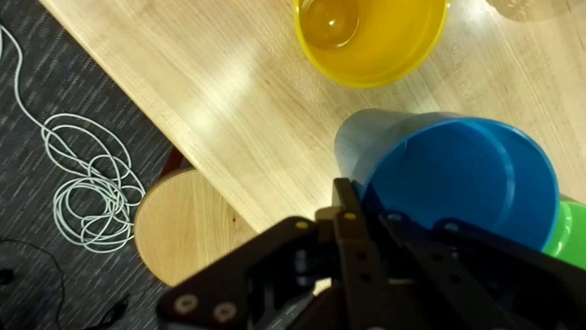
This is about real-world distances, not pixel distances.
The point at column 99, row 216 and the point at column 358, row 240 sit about 62 in from each other.
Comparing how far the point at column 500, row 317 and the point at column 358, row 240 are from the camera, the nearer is the point at column 500, row 317.
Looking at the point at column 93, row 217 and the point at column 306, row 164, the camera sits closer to the point at column 306, row 164.
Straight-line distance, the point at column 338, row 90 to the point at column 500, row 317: 11 in.
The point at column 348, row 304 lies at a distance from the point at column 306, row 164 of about 11 in.
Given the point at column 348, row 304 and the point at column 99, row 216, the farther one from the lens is the point at column 99, row 216.
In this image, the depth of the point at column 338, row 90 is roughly 13 in.
